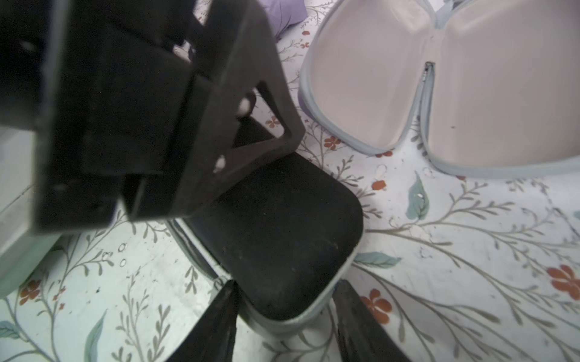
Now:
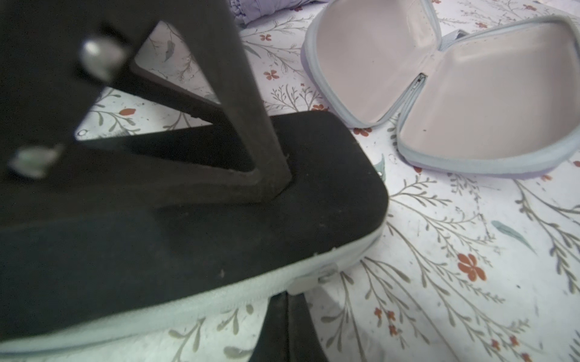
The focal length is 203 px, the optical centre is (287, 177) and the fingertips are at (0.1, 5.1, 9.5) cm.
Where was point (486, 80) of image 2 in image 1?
[502, 43]
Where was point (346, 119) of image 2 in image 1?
[362, 149]
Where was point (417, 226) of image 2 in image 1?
[484, 247]
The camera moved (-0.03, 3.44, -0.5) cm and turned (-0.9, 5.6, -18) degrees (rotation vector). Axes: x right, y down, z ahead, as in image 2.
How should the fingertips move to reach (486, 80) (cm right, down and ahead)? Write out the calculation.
Same point in image 1: (502, 43)
Lens distortion: small
Without the rotation = (502, 43) rotated by (0.9, -5.6, 18) degrees = (493, 116)
Disparity in y = 116 - 80 = 36 px
Pixels from centre = 116 - 177 = -61 px
Depth = (focal length · move down - pixels from centre · move ahead) / disparity = (203 · 3.44 - (-61) · (-0.5)) / 36 = (698.32 - 30.5) / 36 = 667.82 / 36 = 18.6 cm
Right of the camera ≈ 18.3 cm
Down from the camera ≈ -8.3 cm
Offset = (right, down, depth) - fingertips = (18.3, -8.3, 18.6) - (0.1, 5.1, 9.5) = (18.2, -13.4, 9.1) cm
If I closed now, would that point be between the fingertips? no
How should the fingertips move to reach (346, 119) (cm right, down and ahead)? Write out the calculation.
Same point in image 1: (362, 149)
Lens distortion: small
Without the rotation = (362, 149) rotated by (0.9, -5.6, 18) degrees = (346, 168)
Disparity in y = 168 - 119 = 49 px
Pixels from centre = 168 - 177 = -9 px
Depth = (focal length · move down - pixels from centre · move ahead) / disparity = (203 · 3.44 - (-9) · (-0.5)) / 49 = (698.32 - 4.5) / 49 = 693.82 / 49 = 14.2 cm
Right of the camera ≈ 4.2 cm
Down from the camera ≈ -3.8 cm
Offset = (right, down, depth) - fingertips = (4.2, -3.8, 14.2) - (0.1, 5.1, 9.5) = (4.1, -8.9, 4.7) cm
If I closed now, would that point be between the fingertips? no
